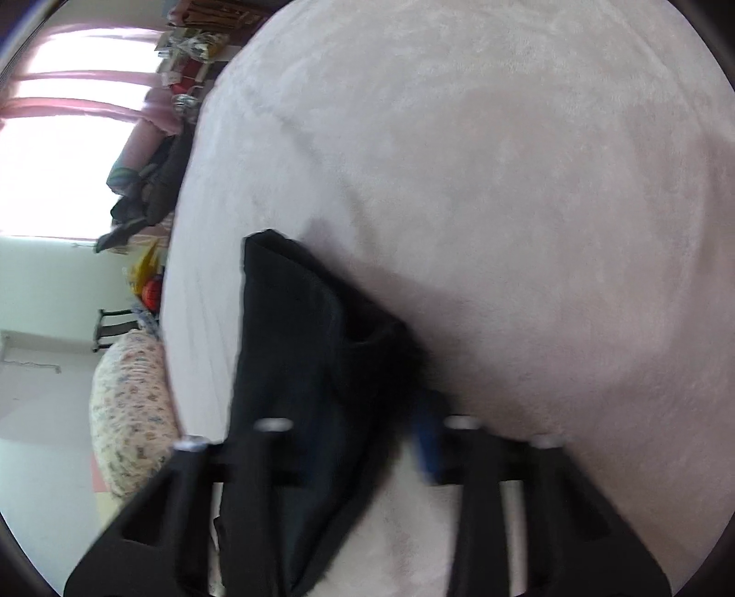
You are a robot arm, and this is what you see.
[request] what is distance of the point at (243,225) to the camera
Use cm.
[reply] 32.7 centimetres, roughly.
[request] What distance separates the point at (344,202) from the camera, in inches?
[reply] I'd estimate 7.3 inches.
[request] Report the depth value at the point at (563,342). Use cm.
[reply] I'd say 8.8 centimetres.
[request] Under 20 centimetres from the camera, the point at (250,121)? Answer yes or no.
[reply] no
